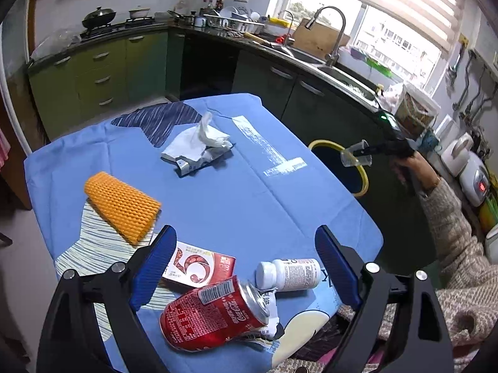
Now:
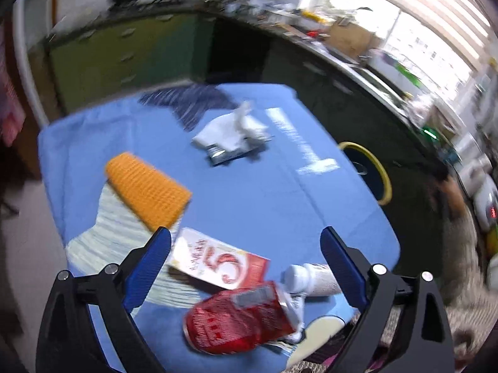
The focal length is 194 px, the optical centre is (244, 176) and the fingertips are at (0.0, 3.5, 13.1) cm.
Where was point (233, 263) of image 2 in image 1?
[200, 263]
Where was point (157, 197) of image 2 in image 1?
[130, 210]
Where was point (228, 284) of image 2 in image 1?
[197, 283]
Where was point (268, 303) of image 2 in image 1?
[230, 296]
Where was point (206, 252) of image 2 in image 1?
[174, 255]
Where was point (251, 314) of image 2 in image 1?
[217, 308]
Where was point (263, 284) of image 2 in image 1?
[226, 279]
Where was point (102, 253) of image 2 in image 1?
[87, 265]
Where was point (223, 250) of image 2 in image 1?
[191, 252]
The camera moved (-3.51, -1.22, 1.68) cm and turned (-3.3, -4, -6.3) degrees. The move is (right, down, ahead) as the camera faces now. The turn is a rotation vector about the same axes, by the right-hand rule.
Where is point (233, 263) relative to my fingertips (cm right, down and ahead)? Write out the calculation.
Match in image 1: (200, 263)
Lens distortion: too large to triangulate
Depth by eye ≈ 20.8 cm
Right of the camera ≈ -1.4 cm
Down from the camera ≈ 10.0 cm
Offset = (right, down, depth) - fingertips = (-1.4, 10.0, 20.8) - (0.0, 3.5, 13.1) = (-1.4, 6.5, 7.7) cm
Would the fingertips close on that exact spot? no
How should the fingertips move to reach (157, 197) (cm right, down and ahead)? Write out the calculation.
Match in image 1: (130, 210)
Lens distortion: too large to triangulate
Depth by eye ≈ 24.3 cm
Right of the camera ≈ -11.8 cm
Down from the camera ≈ 2.8 cm
Offset = (right, down, depth) - fingertips = (-11.8, 2.8, 24.3) - (0.0, 3.5, 13.1) = (-11.8, -0.7, 11.2) cm
Would the fingertips close on that exact spot? no
